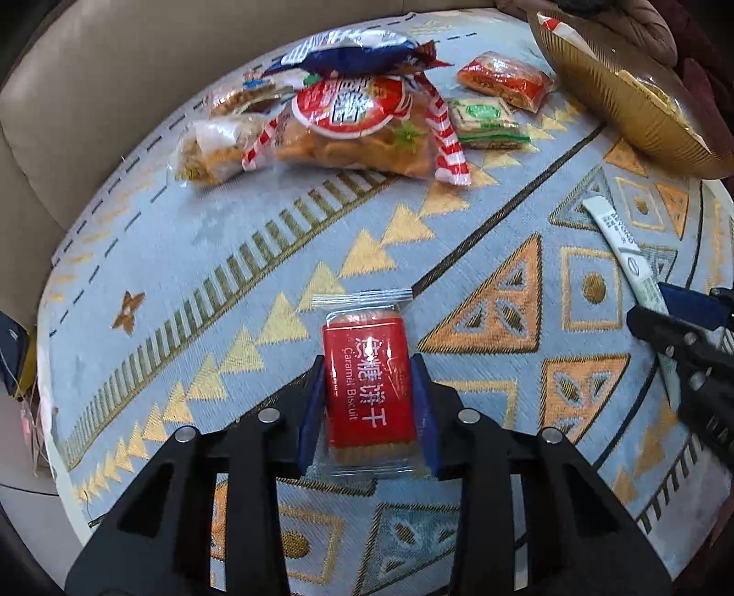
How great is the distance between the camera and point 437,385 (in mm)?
101

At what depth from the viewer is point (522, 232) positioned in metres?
0.16

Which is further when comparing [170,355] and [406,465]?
[170,355]

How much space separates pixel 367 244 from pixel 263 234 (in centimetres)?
8.0

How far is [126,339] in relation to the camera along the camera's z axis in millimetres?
192

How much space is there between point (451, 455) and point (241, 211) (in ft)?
0.73

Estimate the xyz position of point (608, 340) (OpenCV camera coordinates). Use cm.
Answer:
(14.6, 2.6, 12.3)

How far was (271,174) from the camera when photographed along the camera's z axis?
0.22m

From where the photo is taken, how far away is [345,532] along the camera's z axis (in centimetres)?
11.2

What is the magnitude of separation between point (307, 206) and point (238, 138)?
0.318ft

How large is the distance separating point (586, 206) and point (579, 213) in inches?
0.47

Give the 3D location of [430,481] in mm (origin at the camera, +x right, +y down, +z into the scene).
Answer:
(31, 90, 115)

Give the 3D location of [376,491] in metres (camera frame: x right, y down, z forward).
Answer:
(0.005, 0.097, 0.118)

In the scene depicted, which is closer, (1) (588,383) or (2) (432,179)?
(1) (588,383)

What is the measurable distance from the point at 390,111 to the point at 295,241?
109 millimetres

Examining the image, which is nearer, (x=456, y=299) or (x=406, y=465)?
(x=406, y=465)

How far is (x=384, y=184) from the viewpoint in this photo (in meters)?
0.19

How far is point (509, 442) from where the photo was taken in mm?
70

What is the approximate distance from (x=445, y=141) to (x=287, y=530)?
263 millimetres

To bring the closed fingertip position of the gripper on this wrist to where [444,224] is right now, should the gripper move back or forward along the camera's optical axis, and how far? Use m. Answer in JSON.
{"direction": "forward", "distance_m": 0.038}

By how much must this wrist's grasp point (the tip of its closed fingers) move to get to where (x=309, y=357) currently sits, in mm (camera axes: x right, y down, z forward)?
(-31, -1, 23)

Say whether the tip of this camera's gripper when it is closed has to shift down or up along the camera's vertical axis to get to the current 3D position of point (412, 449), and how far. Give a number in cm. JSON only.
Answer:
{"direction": "down", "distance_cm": 3.6}

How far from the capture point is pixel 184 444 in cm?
6.3

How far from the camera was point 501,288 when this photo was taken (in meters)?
0.15

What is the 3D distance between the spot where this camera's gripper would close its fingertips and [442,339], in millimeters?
44
